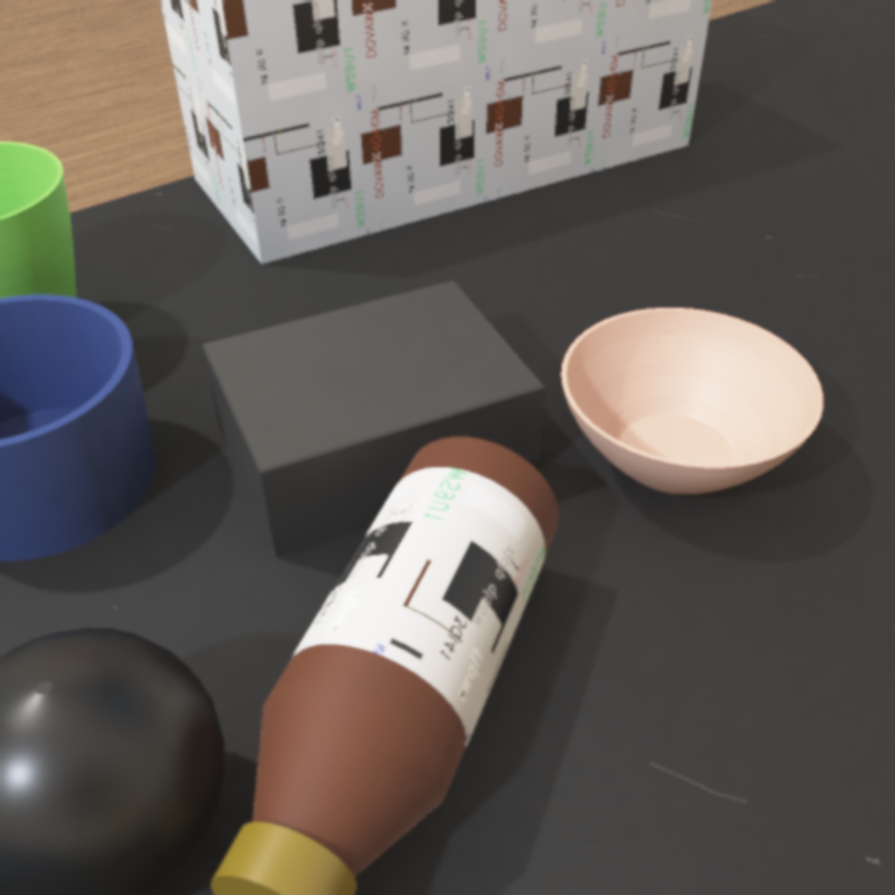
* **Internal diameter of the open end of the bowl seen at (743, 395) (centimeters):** 8.6
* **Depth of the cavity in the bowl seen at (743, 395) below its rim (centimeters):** 3.4
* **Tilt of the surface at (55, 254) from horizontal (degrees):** 81
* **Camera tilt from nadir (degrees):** 48
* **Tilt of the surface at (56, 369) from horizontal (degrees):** 87
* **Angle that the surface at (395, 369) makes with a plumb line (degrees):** 90
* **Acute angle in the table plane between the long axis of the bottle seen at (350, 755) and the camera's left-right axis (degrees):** 69
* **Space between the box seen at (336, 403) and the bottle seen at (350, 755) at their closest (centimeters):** 0.9
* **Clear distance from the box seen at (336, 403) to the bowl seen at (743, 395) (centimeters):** 0.7
